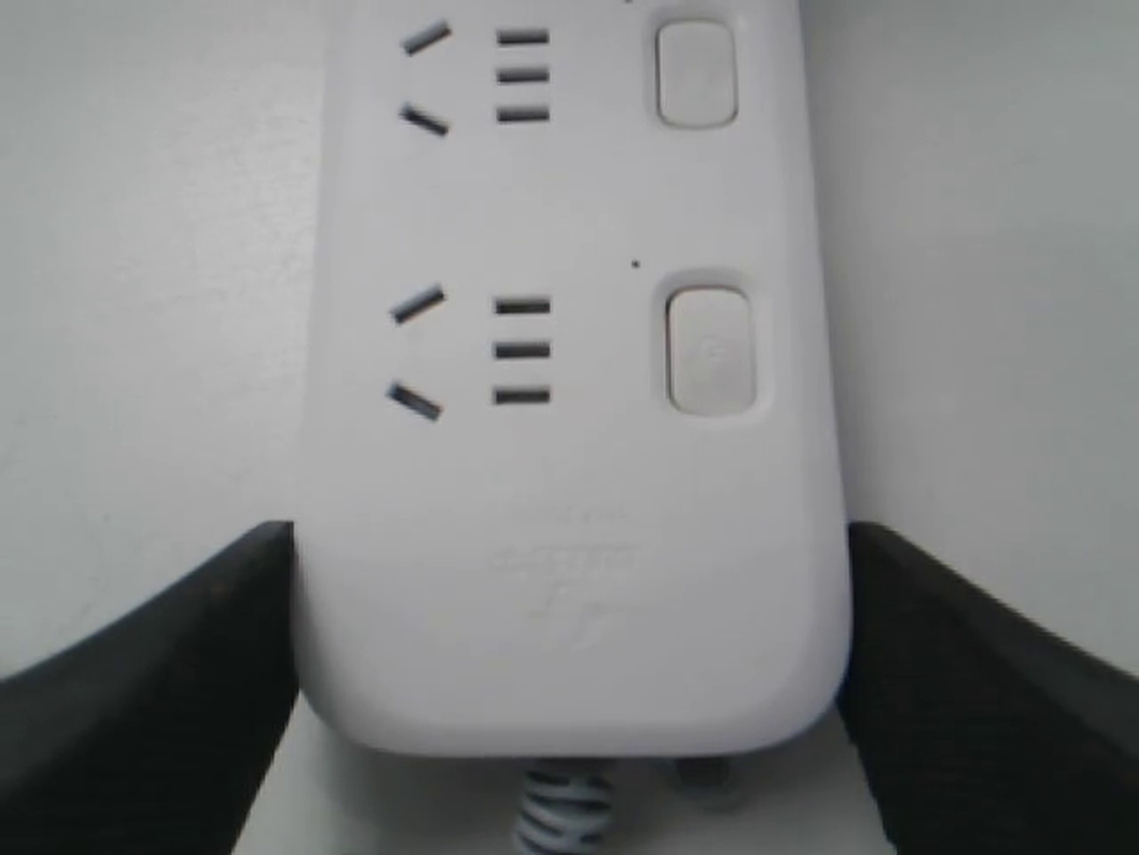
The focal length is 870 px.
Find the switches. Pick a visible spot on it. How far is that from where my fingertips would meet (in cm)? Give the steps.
Where the fingertips would meet: pixel (578, 621), depth: about 12.0 cm
Switches: pixel (712, 350), depth: about 10.9 cm
Forward = object depth - fingertip depth = 10.9 - 12.0 = -1.1 cm
Right of the fingertips: about 1.7 cm
Down from the fingertips: about -3.7 cm
Distance = sqrt(forward^2 + right^2 + down^2) = sqrt((-1.1)^2 + 1.7^2 + (-3.7)^2) = 4.2 cm
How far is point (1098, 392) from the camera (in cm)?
14.3
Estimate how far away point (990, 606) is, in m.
0.094
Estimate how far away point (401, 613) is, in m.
0.089
